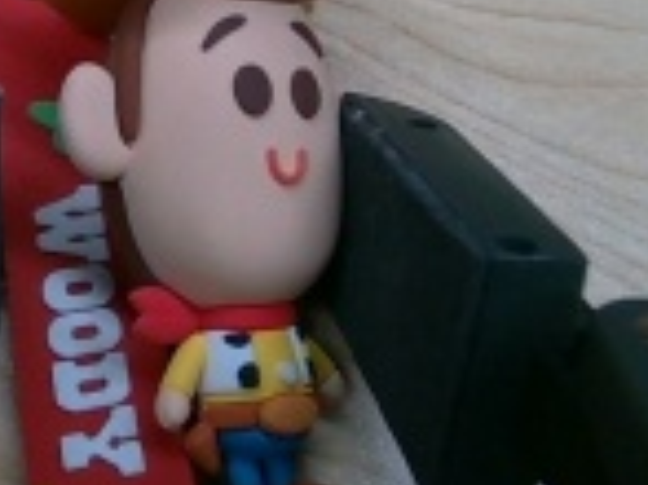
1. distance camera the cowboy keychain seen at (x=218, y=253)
8 centimetres.
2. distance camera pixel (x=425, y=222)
8 centimetres.
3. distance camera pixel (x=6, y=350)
9 centimetres.
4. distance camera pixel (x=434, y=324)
8 centimetres.
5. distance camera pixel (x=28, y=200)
9 centimetres.
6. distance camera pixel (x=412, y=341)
8 centimetres.
